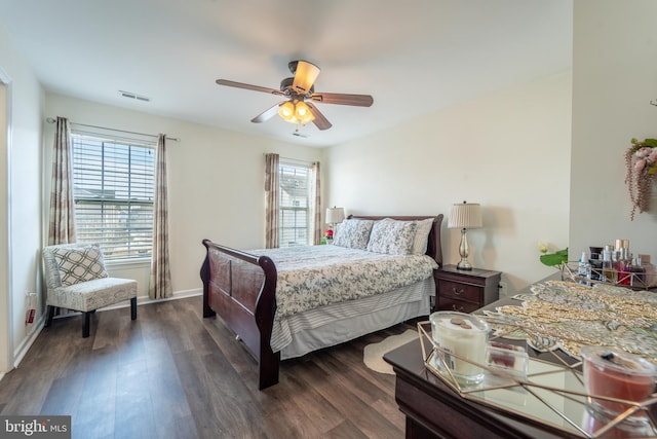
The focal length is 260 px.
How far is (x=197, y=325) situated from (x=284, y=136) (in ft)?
10.7

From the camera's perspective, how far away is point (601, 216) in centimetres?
160

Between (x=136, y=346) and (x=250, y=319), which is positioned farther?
(x=136, y=346)

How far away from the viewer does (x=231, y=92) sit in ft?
9.91

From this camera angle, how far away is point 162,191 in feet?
12.3

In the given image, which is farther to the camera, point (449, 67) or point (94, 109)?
point (94, 109)

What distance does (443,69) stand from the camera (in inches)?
100

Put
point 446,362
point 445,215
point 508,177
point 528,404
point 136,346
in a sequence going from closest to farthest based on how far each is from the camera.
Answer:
point 528,404 → point 446,362 → point 136,346 → point 508,177 → point 445,215

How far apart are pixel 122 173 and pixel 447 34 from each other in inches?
164

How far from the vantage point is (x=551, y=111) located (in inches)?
104

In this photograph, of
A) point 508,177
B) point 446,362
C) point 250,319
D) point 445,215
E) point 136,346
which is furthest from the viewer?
point 445,215

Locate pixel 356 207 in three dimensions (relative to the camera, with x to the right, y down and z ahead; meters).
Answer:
(0.52, -0.23, 4.86)

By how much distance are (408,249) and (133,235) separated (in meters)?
3.78

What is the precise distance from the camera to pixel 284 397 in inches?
71.7

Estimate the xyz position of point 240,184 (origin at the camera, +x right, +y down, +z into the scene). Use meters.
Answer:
(-1.51, -0.60, 4.53)

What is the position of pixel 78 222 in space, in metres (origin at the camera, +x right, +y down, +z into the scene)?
(-3.21, 0.04, 3.37)

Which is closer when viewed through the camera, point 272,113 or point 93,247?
point 272,113

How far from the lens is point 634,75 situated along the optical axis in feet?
4.91

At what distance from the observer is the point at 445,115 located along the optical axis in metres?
3.49

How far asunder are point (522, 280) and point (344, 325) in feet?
6.59

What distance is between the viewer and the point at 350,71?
2576 mm

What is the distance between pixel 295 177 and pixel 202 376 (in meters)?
3.87

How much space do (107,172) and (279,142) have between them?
2.63m
